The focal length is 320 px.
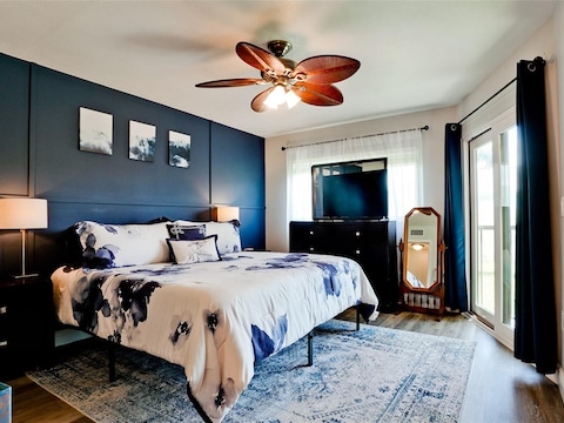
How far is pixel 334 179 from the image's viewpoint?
4.50 m

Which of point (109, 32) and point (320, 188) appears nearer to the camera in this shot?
point (109, 32)

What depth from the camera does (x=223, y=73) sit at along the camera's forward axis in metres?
3.03

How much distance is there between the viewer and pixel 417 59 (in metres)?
2.66

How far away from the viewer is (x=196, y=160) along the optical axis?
14.0 feet

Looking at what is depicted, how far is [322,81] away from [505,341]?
8.80 ft

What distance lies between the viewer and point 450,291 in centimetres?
353

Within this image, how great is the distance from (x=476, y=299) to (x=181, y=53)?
3.77m

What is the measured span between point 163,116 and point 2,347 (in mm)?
2607

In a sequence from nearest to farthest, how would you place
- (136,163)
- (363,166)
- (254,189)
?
(136,163)
(363,166)
(254,189)

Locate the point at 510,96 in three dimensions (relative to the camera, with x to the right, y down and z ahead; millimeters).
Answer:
(1926, -964, 2558)

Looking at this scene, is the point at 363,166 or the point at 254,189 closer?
the point at 363,166

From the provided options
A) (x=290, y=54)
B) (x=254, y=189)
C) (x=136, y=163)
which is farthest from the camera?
(x=254, y=189)

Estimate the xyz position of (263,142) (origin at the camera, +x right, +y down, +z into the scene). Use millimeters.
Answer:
(-279, -1139, 5382)

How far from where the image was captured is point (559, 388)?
192cm

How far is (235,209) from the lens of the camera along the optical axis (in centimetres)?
445

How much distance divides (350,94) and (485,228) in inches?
78.7

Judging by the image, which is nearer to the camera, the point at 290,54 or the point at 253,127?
the point at 290,54

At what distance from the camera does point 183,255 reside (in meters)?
3.05

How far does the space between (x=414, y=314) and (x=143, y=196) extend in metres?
3.35

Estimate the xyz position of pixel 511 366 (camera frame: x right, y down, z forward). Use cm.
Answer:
(172, 115, 227)

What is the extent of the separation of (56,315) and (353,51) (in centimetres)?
315

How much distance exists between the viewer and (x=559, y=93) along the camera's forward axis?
189 centimetres
